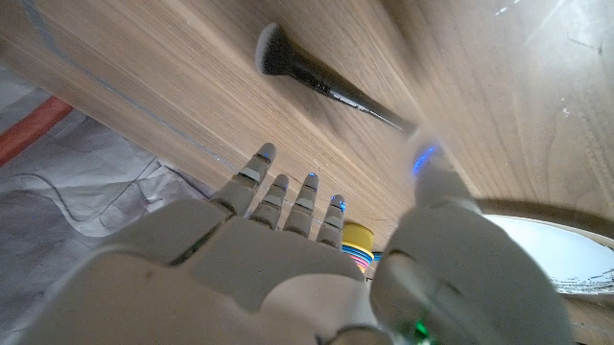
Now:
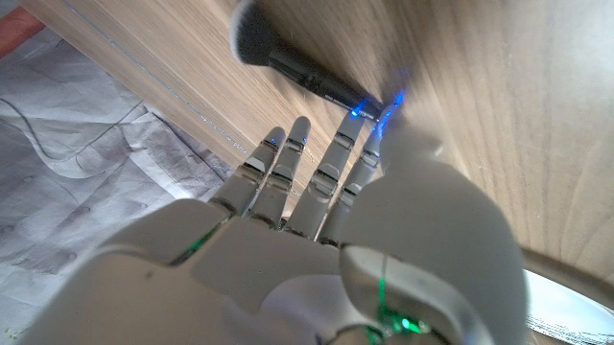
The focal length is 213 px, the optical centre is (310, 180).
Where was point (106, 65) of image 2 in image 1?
[126, 130]
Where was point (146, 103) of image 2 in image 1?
[159, 158]
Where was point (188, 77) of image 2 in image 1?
[208, 121]
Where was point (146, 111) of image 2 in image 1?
[159, 165]
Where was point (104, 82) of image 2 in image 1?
[122, 146]
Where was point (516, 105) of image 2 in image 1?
[459, 81]
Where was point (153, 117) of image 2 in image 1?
[165, 170]
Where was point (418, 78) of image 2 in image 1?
[392, 78]
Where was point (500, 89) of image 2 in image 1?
[445, 73]
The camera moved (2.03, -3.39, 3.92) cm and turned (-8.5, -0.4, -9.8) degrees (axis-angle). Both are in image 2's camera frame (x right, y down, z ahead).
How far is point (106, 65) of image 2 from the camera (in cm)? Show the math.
In image 1: (126, 130)
Lens distortion: small, but non-square pixels can throw off triangulation
Depth by eye ≈ 42.8 cm
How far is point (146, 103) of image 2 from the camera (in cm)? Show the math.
In image 1: (159, 158)
Lens distortion: small
With the camera's turn undone = (159, 158) rotated by (8.5, 0.4, 9.8) degrees = (165, 99)
Disparity in x = 165 - 146 = 19 px
Pixels from centre = 165 - 310 = -145 px
Depth = (focal length * move right - pixels from centre * move ahead) / disparity = (213 * 2.03 - (-145) * 3.92) / 19 = (432.39 - (-568.4)) / 19 = 1000.79 / 19 = 52.7 cm
